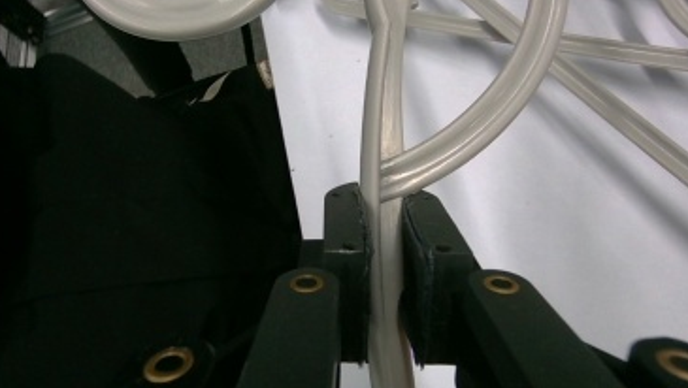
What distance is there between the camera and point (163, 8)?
0.298ft

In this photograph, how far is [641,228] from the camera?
0.18 m

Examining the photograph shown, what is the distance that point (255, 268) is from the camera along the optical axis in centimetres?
25.6

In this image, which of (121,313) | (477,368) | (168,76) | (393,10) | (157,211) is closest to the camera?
(477,368)

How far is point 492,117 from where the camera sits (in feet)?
0.31

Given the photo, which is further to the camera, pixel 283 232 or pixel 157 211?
pixel 283 232

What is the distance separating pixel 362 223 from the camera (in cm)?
8.8

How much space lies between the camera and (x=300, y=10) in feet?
0.87

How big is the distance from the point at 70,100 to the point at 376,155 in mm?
282

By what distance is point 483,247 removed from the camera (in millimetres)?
193

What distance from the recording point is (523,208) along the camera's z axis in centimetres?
19.6

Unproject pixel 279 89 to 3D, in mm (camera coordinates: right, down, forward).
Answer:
(-38, -63, 245)

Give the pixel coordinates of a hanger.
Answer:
(383,157)

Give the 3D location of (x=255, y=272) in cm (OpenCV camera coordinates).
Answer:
(-5.5, 4.9, 25.5)

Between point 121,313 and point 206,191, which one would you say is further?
point 206,191

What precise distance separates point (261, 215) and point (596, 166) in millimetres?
202

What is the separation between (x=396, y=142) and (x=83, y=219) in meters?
0.23

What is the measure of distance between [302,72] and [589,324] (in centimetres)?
19.7
